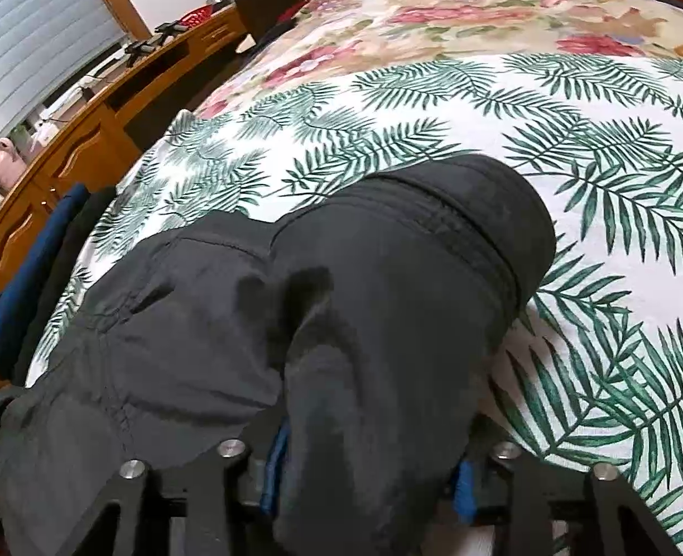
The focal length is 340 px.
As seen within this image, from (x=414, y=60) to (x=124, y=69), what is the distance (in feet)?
5.11

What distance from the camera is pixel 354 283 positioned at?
93 millimetres

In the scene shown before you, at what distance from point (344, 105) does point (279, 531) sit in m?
0.40

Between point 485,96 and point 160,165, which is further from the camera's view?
point 160,165

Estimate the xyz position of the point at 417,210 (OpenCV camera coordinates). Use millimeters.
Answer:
(23, -21, 104)

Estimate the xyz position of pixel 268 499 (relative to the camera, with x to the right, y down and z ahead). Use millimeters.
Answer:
(-17, 48, 63)

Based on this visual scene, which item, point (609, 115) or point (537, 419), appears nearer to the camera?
point (537, 419)

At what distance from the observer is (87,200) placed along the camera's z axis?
0.43 metres

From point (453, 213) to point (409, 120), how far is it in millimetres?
231

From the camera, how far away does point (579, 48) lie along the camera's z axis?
0.950ft

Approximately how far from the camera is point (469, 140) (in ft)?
0.80

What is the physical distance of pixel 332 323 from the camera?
0.297 feet

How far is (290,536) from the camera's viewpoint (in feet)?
0.21

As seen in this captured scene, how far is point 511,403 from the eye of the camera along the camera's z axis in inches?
4.84

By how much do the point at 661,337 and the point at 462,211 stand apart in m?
0.12

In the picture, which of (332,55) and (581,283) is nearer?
(581,283)

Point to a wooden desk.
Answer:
(45, 176)

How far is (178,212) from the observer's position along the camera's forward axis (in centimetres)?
36.9
